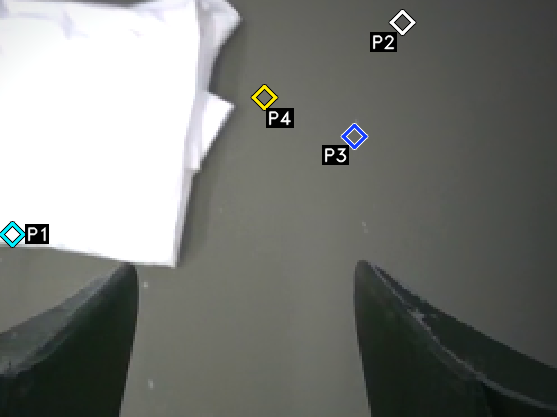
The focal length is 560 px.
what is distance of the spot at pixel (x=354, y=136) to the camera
Depth: 17.1 inches.
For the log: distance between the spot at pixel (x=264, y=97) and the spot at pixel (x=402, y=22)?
Estimated: 5.1 inches.
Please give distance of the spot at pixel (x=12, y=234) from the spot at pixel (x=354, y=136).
Roughly 10.8 inches.
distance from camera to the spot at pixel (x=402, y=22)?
Roughly 18.2 inches from the viewpoint.
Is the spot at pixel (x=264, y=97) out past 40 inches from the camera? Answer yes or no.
No.
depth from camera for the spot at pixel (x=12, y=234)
Roughly 16.5 inches from the viewpoint.
